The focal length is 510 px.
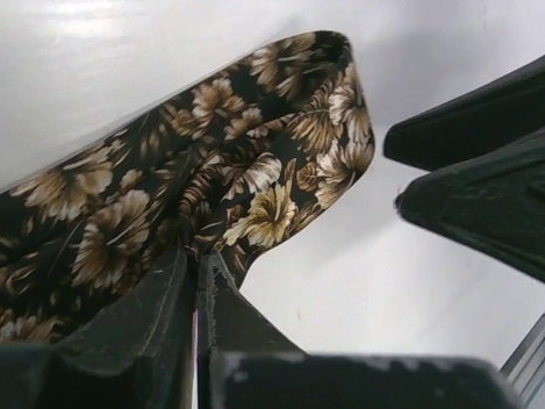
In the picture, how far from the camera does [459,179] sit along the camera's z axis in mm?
152

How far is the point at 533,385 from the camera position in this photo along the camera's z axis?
1.869 feet

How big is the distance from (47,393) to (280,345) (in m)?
0.049

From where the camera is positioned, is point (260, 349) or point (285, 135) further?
point (285, 135)

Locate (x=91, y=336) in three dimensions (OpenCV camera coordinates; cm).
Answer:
(-3.0, 2.2, 8.0)

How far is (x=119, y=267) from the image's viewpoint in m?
0.140

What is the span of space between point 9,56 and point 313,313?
0.564 feet

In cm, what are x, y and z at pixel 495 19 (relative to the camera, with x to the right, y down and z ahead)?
(14.8, -12.4, 35.4)

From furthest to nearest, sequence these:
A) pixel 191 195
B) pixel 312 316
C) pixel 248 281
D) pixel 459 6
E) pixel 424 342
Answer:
pixel 424 342
pixel 459 6
pixel 312 316
pixel 248 281
pixel 191 195

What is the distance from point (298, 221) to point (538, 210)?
6.8 cm

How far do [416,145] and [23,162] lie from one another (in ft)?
0.492

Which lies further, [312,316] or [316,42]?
[312,316]

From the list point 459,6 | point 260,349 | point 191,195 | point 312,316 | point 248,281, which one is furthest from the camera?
point 459,6

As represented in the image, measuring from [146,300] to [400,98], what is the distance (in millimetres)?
210

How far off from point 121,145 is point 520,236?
0.119 meters

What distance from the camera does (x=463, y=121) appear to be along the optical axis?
8.13 inches

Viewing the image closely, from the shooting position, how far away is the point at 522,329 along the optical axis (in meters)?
0.506

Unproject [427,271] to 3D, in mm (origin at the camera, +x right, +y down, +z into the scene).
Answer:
(95, 42, 328)

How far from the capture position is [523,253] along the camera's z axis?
15.6cm

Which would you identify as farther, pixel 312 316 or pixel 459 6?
pixel 459 6

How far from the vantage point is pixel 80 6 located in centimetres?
13.4

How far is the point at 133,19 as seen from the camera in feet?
0.484

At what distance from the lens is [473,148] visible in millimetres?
210
